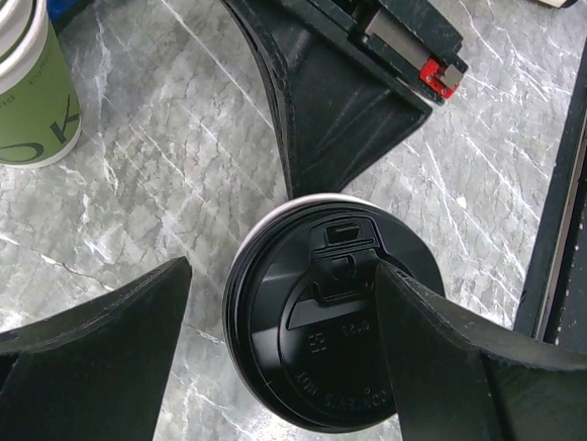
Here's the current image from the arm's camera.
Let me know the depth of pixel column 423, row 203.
30.5 cm or so.

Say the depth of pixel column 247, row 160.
The camera is 28.0 cm from pixel column 247, row 160.

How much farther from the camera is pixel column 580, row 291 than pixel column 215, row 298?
By about 6.5 cm.

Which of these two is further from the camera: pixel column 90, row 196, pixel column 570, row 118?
Pixel column 570, row 118 is further away.

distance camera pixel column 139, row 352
About 10.6 cm from the camera.

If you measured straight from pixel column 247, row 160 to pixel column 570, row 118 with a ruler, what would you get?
Looks like 30.9 cm.

